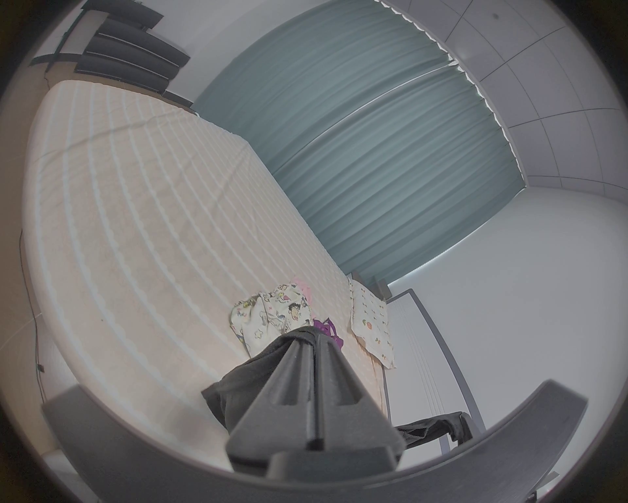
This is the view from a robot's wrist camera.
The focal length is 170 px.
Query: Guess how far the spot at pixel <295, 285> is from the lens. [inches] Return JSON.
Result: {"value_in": 25.3}
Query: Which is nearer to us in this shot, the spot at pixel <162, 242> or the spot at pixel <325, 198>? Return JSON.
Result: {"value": "spot at pixel <162, 242>"}
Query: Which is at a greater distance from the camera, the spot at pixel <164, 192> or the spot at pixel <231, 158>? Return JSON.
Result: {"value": "spot at pixel <231, 158>"}
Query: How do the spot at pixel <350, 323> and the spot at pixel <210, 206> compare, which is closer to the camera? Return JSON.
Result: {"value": "spot at pixel <210, 206>"}
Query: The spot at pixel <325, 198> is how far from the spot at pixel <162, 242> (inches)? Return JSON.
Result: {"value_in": 59.2}
